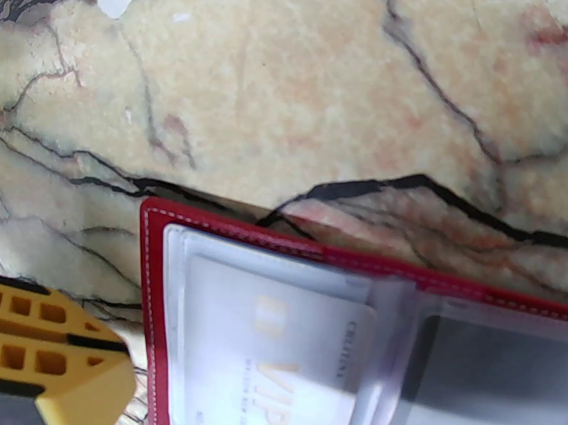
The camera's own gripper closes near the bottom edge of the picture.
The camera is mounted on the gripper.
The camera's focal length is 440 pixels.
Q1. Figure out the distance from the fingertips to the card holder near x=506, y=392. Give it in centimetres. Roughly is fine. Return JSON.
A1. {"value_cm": 5}

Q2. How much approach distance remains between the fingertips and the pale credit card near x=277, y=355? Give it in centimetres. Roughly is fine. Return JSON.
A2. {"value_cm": 3}

